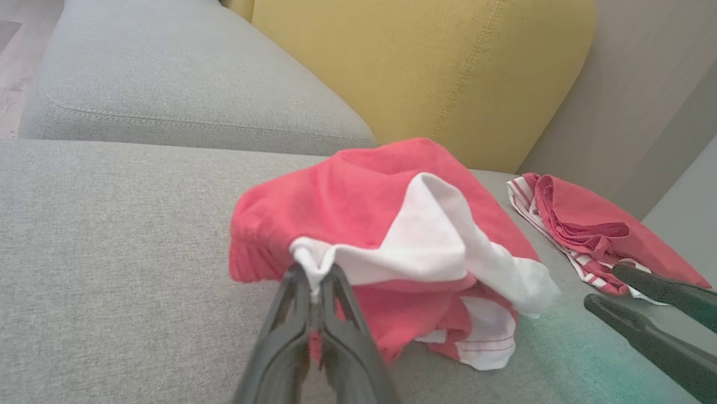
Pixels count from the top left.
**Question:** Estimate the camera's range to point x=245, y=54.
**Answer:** 772 millimetres.

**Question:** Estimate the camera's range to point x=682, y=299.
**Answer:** 232 millimetres.

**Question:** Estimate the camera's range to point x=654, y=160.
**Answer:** 735 millimetres.

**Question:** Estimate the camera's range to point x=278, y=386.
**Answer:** 62 millimetres.

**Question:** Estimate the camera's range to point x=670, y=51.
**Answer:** 684 millimetres.

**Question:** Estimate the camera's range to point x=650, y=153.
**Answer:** 707 millimetres.

